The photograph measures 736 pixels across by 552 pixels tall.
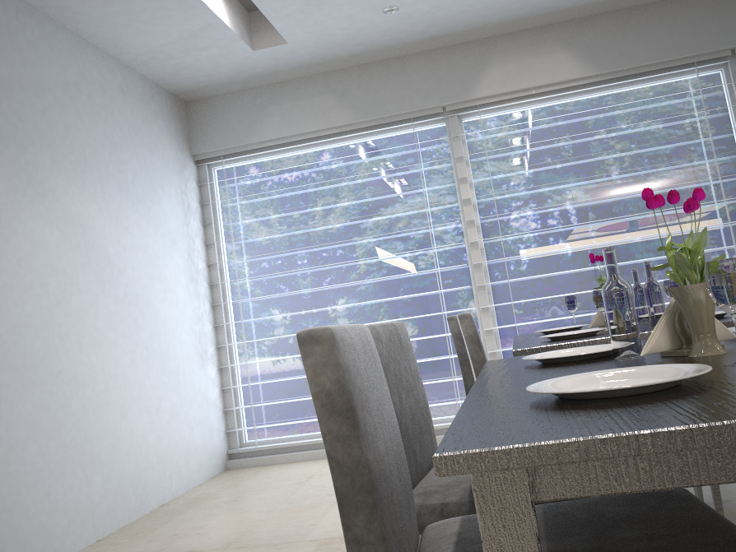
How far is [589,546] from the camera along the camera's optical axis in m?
0.87

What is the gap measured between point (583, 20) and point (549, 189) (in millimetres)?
1087

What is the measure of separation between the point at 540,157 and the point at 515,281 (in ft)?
2.69

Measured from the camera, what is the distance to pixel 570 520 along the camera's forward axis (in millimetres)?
986

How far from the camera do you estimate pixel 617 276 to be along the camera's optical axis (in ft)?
4.31

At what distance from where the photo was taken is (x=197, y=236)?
488cm

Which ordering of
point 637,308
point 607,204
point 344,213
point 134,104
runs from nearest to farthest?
1. point 637,308
2. point 134,104
3. point 607,204
4. point 344,213

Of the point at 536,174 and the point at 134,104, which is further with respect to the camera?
the point at 536,174

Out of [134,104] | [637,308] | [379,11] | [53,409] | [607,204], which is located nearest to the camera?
[637,308]

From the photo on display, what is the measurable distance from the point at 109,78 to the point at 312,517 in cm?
259

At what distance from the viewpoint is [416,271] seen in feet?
15.8

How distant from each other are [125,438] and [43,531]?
726mm

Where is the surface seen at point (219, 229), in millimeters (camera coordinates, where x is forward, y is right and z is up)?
(5049, -1033, 322)

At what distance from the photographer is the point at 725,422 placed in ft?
1.96

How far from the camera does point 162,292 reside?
4.29 m

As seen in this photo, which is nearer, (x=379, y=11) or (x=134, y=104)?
(x=379, y=11)

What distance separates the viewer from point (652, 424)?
63 centimetres

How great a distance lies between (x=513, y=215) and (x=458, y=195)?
1.22 ft

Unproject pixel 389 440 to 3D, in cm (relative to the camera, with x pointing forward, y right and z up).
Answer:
(94, 3, -21)

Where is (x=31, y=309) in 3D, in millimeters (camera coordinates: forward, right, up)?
(3108, -1429, -142)

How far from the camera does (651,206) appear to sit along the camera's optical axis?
1.13 m

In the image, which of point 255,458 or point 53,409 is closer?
point 53,409

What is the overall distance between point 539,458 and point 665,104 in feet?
14.6
